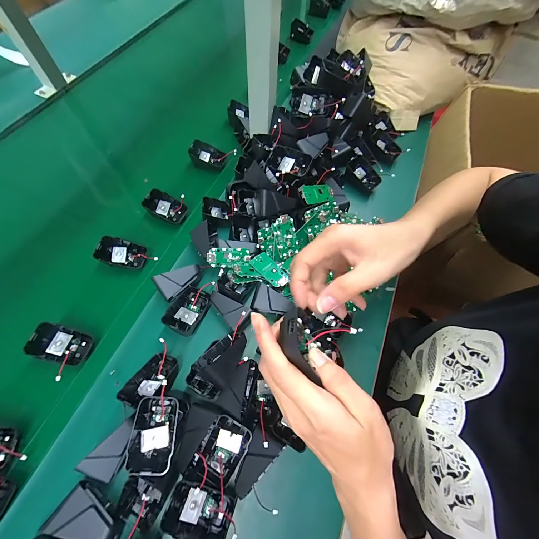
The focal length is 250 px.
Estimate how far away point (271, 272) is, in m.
0.378
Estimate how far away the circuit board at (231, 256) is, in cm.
38.3
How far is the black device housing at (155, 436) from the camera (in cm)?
27.5
